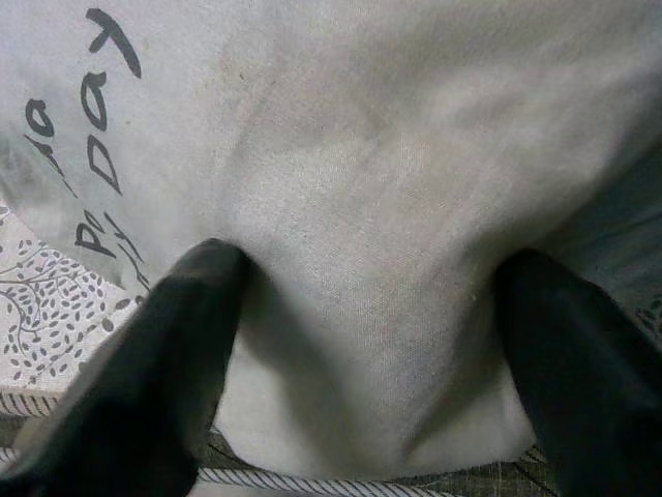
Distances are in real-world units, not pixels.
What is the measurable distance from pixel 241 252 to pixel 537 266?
0.188 ft

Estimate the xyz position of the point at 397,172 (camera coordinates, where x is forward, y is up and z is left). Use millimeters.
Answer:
(73, 12, -11)

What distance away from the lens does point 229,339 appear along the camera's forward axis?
0.255 feet

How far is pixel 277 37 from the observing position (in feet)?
0.233

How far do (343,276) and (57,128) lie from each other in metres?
0.106

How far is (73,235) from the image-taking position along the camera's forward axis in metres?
0.193

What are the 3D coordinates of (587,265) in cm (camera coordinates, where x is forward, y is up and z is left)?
(9.4, -0.5, -5.7)

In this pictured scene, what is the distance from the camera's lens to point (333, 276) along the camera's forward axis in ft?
0.267

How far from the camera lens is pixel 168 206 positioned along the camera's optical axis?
0.105 m

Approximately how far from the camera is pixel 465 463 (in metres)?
0.102

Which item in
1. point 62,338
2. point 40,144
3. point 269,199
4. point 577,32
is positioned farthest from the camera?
point 62,338

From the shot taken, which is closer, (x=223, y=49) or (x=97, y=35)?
(x=223, y=49)

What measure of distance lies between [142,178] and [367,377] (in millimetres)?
74

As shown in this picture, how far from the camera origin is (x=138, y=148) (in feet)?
0.336

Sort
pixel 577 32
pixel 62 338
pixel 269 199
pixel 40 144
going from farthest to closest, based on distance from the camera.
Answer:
pixel 62 338, pixel 40 144, pixel 269 199, pixel 577 32

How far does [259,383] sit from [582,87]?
3.65 inches

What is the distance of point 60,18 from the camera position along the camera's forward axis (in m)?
0.104

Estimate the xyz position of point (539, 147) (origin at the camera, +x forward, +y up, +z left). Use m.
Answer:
(0.068, 0.016, -0.033)

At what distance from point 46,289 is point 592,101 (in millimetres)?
288

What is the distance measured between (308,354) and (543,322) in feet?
0.158

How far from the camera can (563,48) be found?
0.062m

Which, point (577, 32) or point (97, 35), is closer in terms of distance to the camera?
point (577, 32)
